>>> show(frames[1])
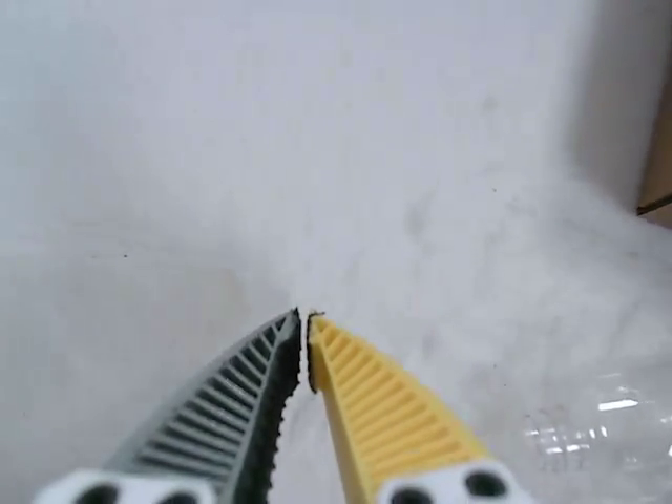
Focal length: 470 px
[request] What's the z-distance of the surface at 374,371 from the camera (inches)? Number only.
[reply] 4.3
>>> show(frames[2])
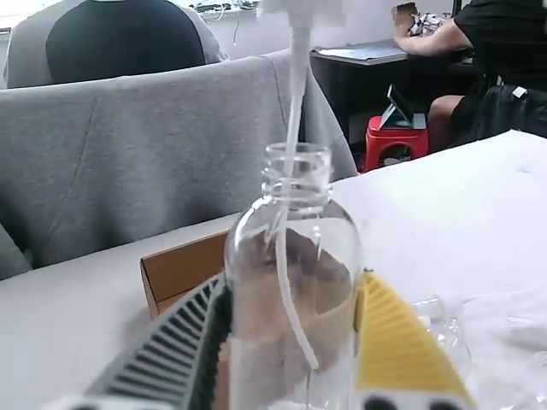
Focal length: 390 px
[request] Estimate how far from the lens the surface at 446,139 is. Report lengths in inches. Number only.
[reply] 51.1
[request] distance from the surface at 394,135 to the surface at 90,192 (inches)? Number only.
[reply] 45.4
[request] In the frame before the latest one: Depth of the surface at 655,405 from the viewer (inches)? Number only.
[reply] 6.7
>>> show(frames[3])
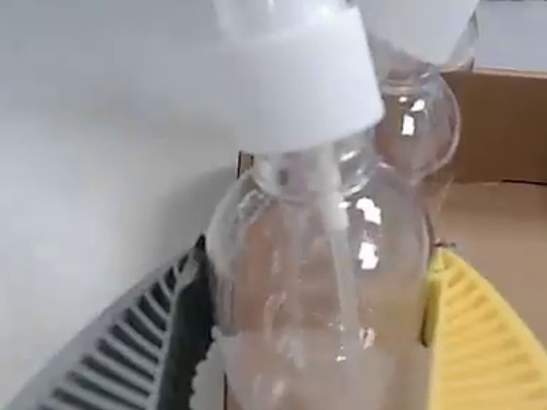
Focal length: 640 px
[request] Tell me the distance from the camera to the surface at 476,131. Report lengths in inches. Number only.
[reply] 11.0
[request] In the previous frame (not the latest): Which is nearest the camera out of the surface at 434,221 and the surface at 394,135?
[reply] surface at 434,221
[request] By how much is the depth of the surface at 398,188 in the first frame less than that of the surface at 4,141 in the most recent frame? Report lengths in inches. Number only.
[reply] 4.1
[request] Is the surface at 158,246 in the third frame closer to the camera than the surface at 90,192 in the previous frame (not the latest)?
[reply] Yep
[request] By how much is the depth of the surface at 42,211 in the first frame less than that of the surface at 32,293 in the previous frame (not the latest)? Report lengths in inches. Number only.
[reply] 8.6
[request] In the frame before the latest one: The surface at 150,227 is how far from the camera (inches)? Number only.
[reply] 19.0
